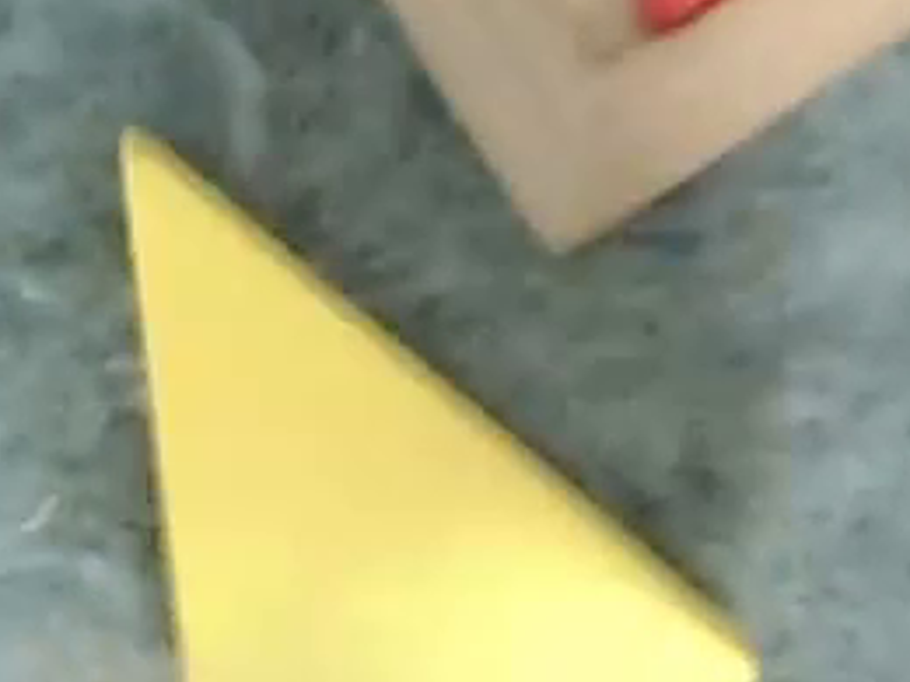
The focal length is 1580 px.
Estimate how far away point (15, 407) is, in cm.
13.4
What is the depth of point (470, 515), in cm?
12.6
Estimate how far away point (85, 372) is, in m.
0.133
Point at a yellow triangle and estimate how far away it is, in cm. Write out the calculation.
Position in the image: (439, 666)
Edge pixels: (179, 638), (679, 582)
Size in the image = sqrt((679 - 179)^2 + (638 - 582)^2) = 503 px
Physical size: about 4.2 cm
Distance from the camera = focal length * physical size / size in the image = 1580 * 4.2 / 503 = 13.2 cm
